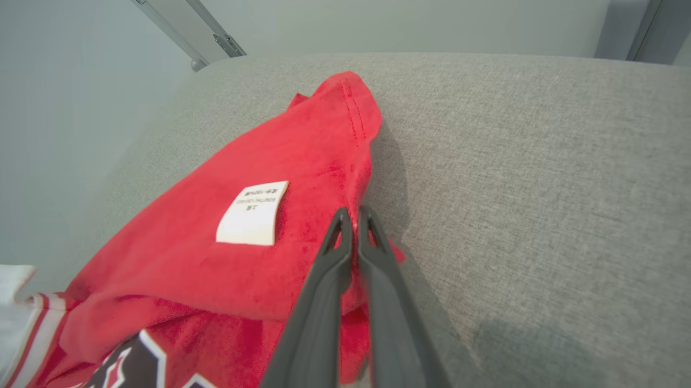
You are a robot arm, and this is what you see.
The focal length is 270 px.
[request] i need the depth for point (412, 199)
Give it in centimeters.
[reply] roughly 14.6 cm
[request] i need the depth for point (159, 25)
Give it in centimeters.
[reply] roughly 71.2 cm
[request] i need the depth for point (620, 232)
Give it in centimeters.
[reply] roughly 10.5 cm
